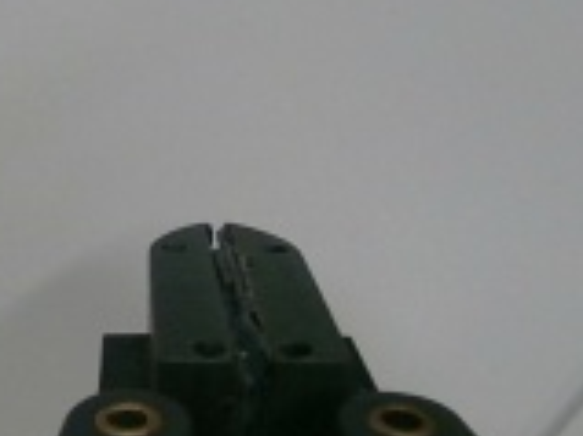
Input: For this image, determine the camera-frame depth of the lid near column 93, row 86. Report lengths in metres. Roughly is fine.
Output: It's about 0.14 m away.
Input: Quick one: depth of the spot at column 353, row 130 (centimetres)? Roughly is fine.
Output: Maybe 14 cm.
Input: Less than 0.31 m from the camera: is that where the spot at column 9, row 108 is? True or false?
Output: true
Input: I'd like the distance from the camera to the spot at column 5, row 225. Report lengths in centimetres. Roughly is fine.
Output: The spot at column 5, row 225 sits about 12 cm away.
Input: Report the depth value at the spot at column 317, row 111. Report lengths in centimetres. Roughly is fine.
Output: Maybe 14 cm.
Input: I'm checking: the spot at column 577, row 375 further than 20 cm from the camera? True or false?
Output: false
